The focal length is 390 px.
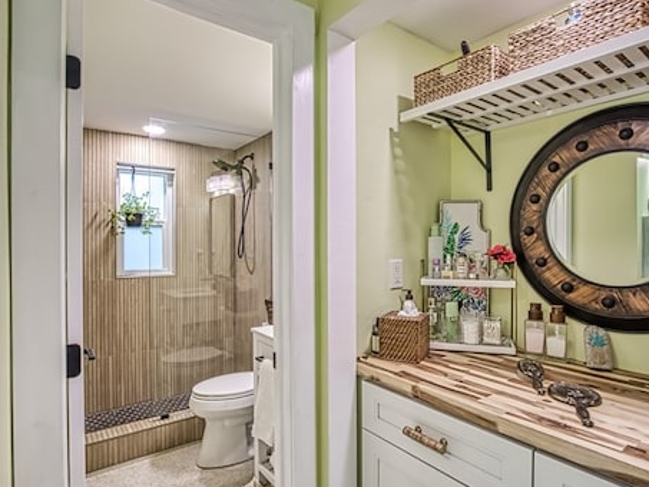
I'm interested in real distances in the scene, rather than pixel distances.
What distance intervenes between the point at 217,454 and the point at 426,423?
1.75 meters

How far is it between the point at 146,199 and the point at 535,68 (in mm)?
2905

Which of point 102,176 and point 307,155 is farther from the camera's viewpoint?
point 102,176

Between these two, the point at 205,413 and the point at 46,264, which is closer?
the point at 46,264

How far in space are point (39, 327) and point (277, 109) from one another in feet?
3.06

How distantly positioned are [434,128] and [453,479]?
134cm

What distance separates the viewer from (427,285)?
1635mm

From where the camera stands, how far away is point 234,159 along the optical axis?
3.39 metres

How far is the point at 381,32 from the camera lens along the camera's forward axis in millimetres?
1570

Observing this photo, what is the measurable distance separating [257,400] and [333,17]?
1839 mm

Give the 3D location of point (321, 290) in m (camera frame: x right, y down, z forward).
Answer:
(-0.01, 0.16, 1.38)

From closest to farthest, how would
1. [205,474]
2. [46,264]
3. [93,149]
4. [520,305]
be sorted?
1. [46,264]
2. [520,305]
3. [205,474]
4. [93,149]

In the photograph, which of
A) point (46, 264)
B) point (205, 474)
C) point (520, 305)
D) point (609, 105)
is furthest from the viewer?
point (205, 474)

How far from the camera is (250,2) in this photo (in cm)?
123

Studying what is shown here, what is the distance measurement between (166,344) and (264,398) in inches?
59.6

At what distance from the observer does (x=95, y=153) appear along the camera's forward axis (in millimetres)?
3053

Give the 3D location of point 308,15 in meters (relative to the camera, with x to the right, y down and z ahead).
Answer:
(-0.05, -0.77, 1.35)

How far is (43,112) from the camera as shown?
3.07ft

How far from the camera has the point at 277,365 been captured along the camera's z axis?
1.42 metres

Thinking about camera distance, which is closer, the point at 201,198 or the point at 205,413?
the point at 205,413

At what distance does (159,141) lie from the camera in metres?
3.26

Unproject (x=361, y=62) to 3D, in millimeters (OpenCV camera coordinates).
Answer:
(147, -689, 1502)

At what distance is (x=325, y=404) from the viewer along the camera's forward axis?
1.37m
